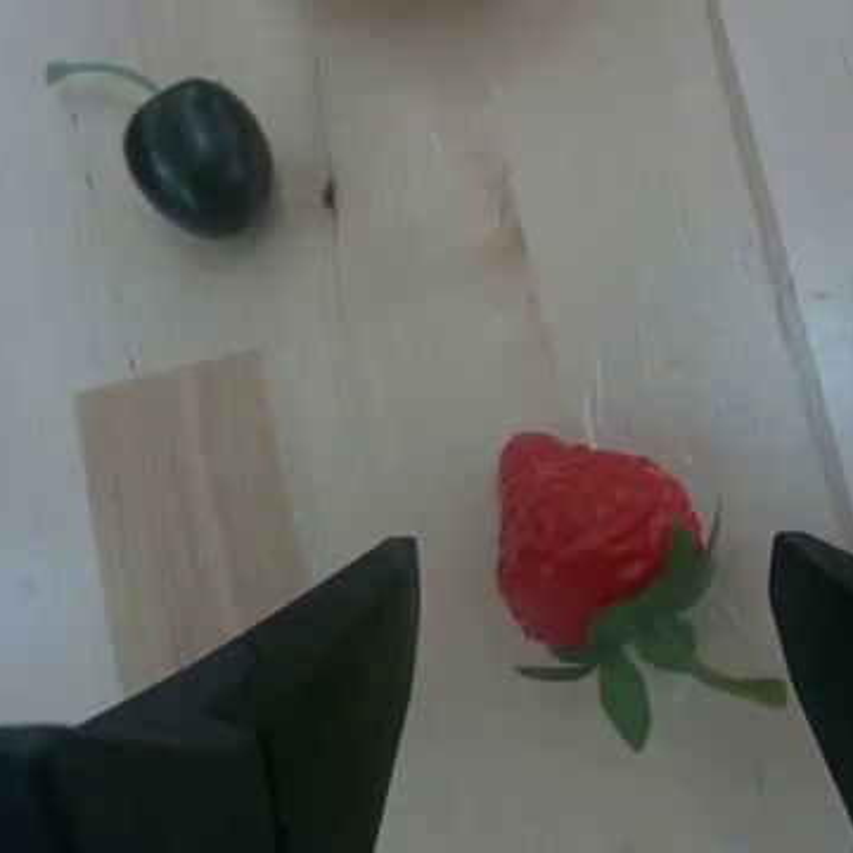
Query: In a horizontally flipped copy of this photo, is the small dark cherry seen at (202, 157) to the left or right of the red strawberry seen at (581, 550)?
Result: Right
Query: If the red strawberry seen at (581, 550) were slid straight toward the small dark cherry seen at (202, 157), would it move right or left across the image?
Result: Left
